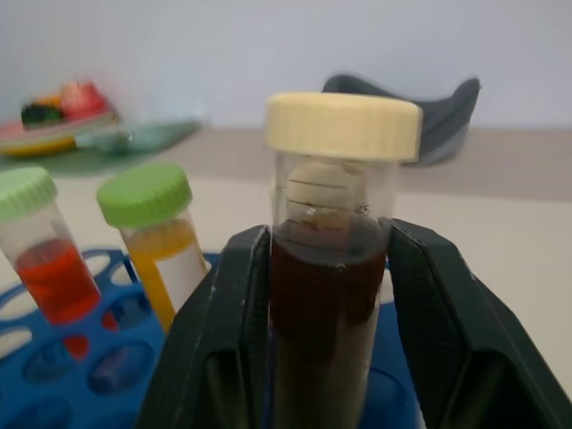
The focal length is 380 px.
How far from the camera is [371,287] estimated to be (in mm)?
84

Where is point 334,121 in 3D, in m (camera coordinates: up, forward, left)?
(0.018, 0.072, -0.010)

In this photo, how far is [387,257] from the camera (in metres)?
0.091

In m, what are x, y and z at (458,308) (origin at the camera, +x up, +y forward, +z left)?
(-0.016, 0.061, -0.028)

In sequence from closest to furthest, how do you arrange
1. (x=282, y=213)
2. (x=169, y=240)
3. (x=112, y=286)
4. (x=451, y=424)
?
(x=451, y=424), (x=282, y=213), (x=169, y=240), (x=112, y=286)

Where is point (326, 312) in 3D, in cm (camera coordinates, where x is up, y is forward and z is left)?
(-2.1, 8.2, -0.9)

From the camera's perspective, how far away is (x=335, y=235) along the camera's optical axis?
79mm

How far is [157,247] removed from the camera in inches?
5.74

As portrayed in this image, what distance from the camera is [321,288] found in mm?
80

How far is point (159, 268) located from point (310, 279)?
9.1 cm

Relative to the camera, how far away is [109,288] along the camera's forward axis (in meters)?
0.207

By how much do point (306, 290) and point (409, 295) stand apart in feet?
0.071

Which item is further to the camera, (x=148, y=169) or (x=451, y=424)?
(x=148, y=169)

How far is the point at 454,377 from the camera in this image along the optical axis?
6.0cm

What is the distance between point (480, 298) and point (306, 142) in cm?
4.3

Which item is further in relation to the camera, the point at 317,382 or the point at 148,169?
the point at 148,169

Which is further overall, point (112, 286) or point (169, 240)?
point (112, 286)

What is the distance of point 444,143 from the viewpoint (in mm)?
409

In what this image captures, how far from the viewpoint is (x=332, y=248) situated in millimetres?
79

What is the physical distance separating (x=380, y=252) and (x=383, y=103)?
3.2 cm

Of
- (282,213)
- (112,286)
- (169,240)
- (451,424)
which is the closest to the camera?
(451,424)

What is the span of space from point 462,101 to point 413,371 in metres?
0.385

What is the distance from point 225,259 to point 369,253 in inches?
1.20
